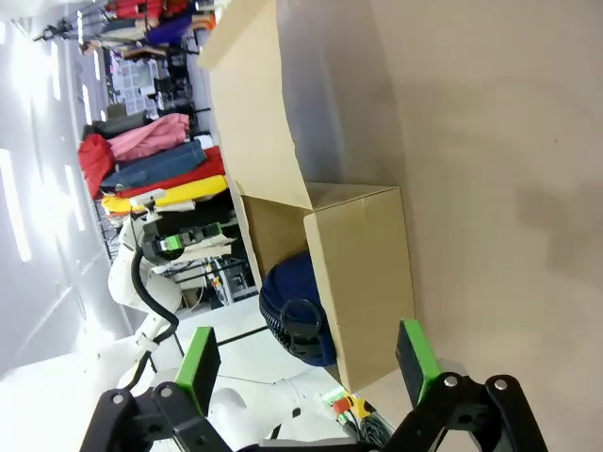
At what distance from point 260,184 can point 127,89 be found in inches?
286.40

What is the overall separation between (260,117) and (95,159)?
69.48 inches

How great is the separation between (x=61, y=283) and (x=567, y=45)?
4291 mm

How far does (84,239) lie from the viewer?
4553 mm

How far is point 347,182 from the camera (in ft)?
1.184

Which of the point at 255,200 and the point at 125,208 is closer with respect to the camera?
the point at 255,200

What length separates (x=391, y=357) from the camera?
1.029 ft

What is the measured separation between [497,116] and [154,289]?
75.4 centimetres

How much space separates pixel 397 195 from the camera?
282 millimetres

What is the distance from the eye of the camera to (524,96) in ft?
0.494

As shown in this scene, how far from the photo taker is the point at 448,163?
0.733 feet

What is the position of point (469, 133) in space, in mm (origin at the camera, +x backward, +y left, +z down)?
(-197, -108, -65)

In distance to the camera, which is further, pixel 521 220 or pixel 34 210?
pixel 34 210

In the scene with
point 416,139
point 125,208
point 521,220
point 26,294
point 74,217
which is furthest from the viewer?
point 74,217

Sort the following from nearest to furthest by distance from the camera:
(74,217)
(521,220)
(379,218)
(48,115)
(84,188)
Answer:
(521,220), (379,218), (48,115), (74,217), (84,188)

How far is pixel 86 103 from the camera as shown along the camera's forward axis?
5.832 meters

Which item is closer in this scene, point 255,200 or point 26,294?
point 255,200

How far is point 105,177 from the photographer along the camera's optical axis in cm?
168.0

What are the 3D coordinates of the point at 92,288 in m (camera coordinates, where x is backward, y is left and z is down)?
(-4.308, 3.073, 0.816)

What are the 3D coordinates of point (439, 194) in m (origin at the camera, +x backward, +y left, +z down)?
(-0.241, -0.102, -0.029)

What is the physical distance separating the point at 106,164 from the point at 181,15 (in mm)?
2702

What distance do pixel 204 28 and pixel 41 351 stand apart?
407.7 cm

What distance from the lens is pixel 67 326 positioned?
298.3 centimetres
